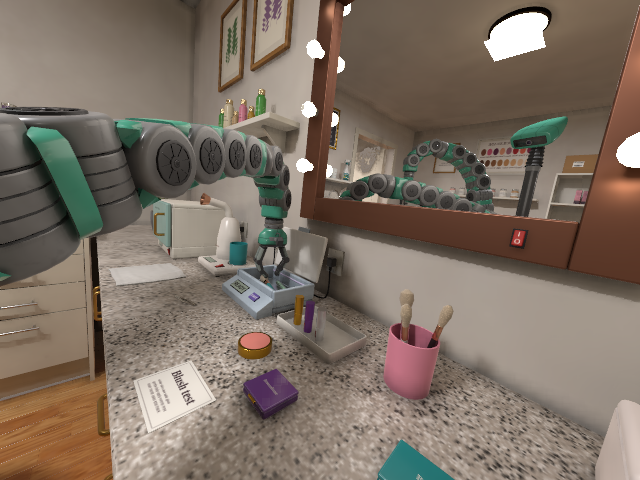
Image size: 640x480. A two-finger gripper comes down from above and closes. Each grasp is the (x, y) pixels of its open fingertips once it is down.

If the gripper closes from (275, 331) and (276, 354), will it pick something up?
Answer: No

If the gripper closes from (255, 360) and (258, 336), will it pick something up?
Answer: Yes

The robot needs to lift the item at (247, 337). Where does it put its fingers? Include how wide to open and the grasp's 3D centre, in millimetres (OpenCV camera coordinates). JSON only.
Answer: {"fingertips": [[233, 348], [276, 347]], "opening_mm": 90, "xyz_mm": [-139, 231, 527]}

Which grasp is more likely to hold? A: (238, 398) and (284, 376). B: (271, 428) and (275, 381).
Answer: A

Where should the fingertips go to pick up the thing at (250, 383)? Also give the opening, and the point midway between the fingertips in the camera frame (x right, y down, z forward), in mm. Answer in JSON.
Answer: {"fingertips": [[244, 405], [301, 398]], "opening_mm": 90, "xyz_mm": [-74, 260, 394]}

